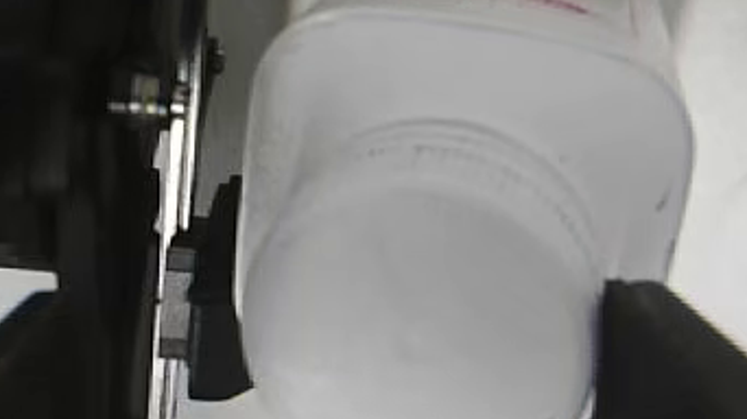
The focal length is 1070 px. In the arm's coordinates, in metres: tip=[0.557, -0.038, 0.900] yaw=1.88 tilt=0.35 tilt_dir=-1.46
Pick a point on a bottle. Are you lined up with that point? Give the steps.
Bottle: pixel (525, 42)
Spot straight below the gripper: (344, 367)
Error right in the picture ≈ 0.013 m
Error up in the picture ≈ 0.031 m
Picture right, in the arm's axes = (cos(yaw), sin(yaw)) = (cos(1.88), sin(1.88)) = (-0.304, 0.953)
Picture up, in the arm's axes = (-sin(yaw), cos(yaw)) = (-0.953, -0.304)
Move = error right × picture right + error up × picture up = 0.013 × (-0.304, 0.953) + 0.031 × (-0.953, -0.304) = (-0.033, 0.003) m
New position = tip + move = (0.557, -0.038) + (-0.033, 0.003) = (0.524, -0.035) m
Length of the move = √((-0.033)² + 0.003²) = 0.033 m
Lined up (within 0.02 m)? 0.033 ≥ 0.02, so no
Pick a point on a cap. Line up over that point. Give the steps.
Cap: pixel (416, 317)
Spot straight below the gripper: (344, 367)
Error right in the picture ≈ 0.008 m
Error up in the picture ≈ 0.007 m
Picture right, in the arm's axes = (cos(yaw), sin(yaw)) = (cos(1.88), sin(1.88)) = (-0.304, 0.953)
Picture up, in the arm's axes = (-sin(yaw), cos(yaw)) = (-0.953, -0.304)
Move = error right × picture right + error up × picture up = 0.008 × (-0.304, 0.953) + 0.007 × (-0.953, -0.304) = (-0.009, 0.005) m
New position = tip + move = (0.557, -0.038) + (-0.009, 0.005) = (0.548, -0.033) m
Length of the move = √((-0.009)² + 0.005²) = 0.010 m
Lined up before the move (within 0.02 m)? 0.010 < 0.02, so yes
